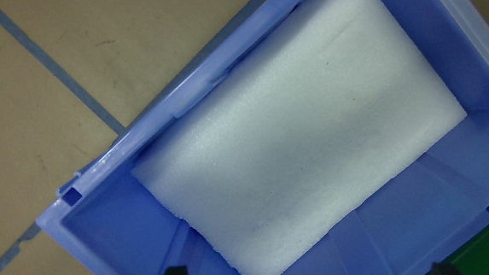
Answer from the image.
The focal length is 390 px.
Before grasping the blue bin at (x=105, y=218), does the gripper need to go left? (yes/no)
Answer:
yes
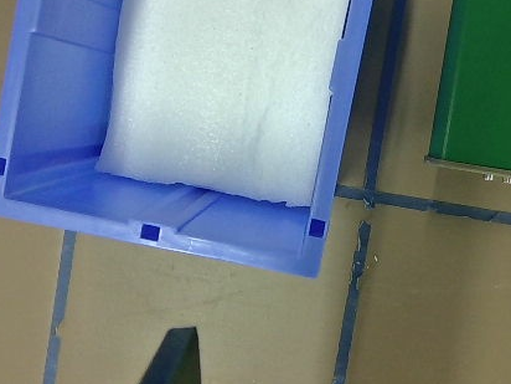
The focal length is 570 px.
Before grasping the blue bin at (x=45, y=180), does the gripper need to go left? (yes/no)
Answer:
yes
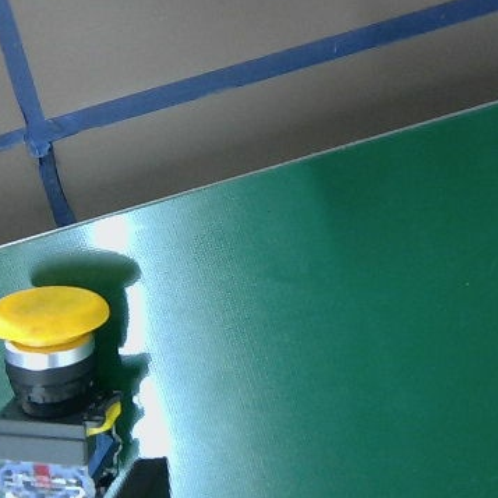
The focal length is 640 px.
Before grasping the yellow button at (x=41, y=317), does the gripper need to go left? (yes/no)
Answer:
yes
